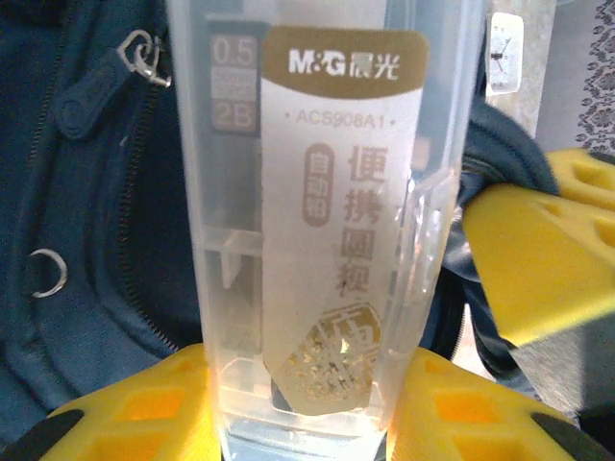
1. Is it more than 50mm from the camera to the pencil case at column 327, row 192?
yes
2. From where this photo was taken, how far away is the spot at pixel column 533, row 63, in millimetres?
~574mm
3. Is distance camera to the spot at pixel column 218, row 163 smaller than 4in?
yes
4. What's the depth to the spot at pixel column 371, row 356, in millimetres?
~73mm
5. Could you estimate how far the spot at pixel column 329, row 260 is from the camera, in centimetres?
~6.6cm
